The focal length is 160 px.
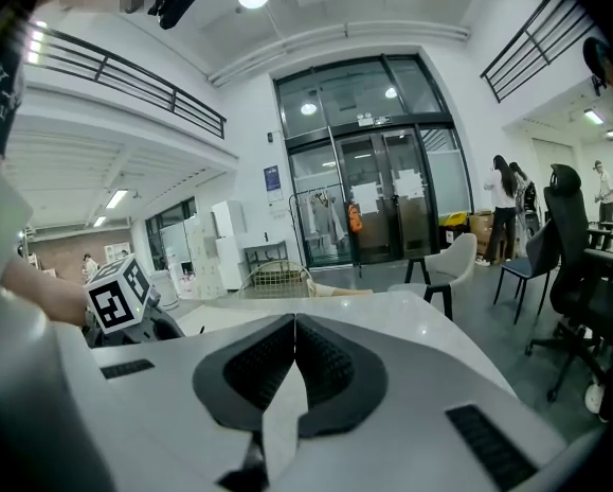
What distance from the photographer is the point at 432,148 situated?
7.730 ft

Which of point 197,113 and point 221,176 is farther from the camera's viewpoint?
point 221,176

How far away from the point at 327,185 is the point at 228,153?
2025 millimetres

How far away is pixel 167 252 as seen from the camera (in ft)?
11.525

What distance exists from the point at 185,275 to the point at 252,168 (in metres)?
3.290

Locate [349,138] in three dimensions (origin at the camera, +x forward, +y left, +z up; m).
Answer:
(2.620, -0.839, 2.009)

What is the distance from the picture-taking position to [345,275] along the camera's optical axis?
108.68 inches

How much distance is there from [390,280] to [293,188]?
2.314m

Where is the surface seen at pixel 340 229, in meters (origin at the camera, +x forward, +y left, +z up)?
(2.434, -0.522, 0.250)

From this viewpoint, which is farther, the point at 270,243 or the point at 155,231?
the point at 155,231

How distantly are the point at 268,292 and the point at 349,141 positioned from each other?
3.107 m

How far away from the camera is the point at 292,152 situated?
9.611 ft

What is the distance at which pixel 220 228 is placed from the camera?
9.298 ft

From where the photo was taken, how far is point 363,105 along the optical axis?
97.34 inches

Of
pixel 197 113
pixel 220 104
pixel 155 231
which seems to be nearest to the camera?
pixel 197 113

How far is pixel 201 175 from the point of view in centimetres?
303.6

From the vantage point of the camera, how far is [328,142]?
107.35 inches

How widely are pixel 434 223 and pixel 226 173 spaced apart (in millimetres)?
4266

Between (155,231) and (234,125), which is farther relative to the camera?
(155,231)

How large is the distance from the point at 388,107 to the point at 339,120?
1053 mm

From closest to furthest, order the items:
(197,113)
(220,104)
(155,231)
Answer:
(197,113) < (220,104) < (155,231)

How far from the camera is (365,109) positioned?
8.146 ft

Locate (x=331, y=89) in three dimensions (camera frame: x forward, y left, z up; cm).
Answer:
(251.5, -58.2, 327.0)
